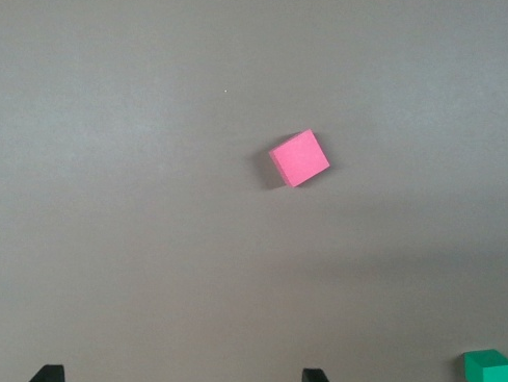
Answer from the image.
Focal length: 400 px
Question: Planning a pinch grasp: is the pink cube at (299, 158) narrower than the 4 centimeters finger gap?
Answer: No

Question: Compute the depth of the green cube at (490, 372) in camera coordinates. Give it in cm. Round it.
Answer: The camera is 61 centimeters from the green cube at (490, 372).

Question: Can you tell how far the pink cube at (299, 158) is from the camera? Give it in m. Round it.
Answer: About 0.56 meters from the camera.

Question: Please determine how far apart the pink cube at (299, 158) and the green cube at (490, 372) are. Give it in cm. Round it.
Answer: About 44 centimeters.

